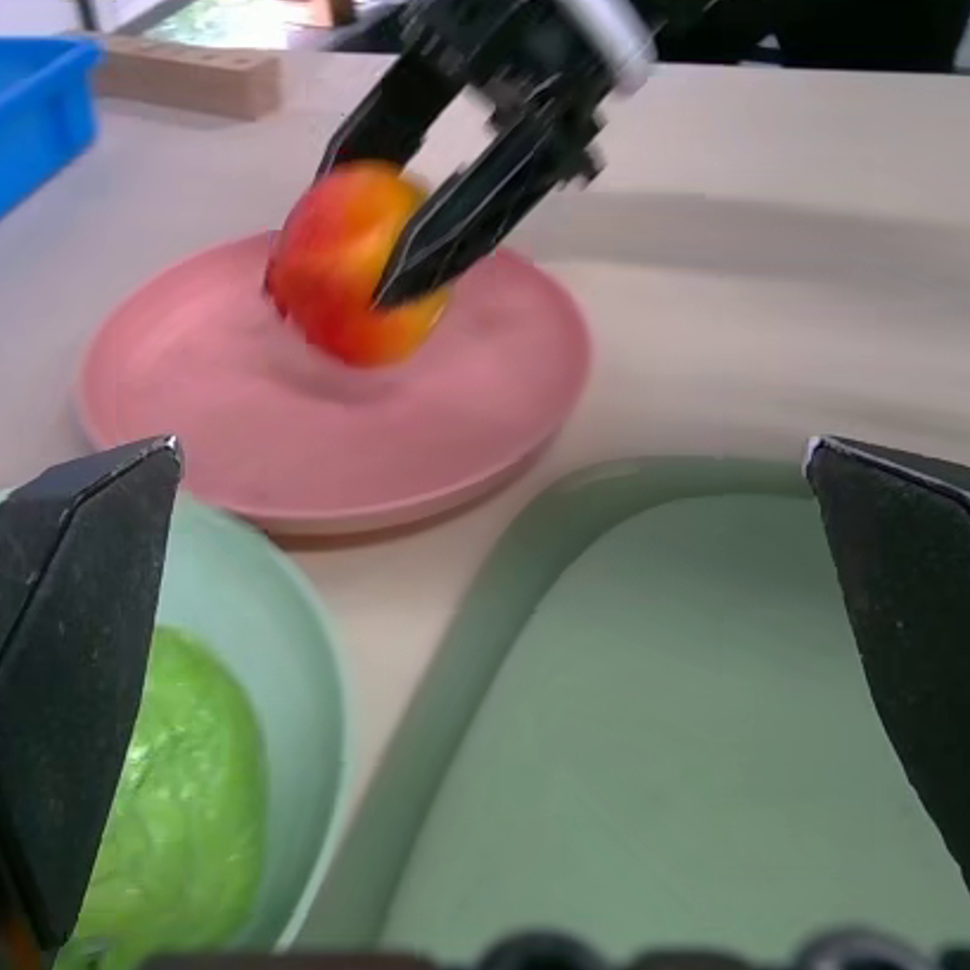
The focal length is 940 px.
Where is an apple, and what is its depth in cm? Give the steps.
Location: (337, 240)
Edge pixels: (312, 345), (419, 185)
Size in the image = √((419 - 312)² + (345 - 185)²) = 192 px
Real size ≈ 6.5 cm
Depth = focal length · real size / size in the image = 940 · 6.5 / 192 = 31.8 cm
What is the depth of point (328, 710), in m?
0.236
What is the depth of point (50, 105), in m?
0.535
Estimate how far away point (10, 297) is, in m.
0.454
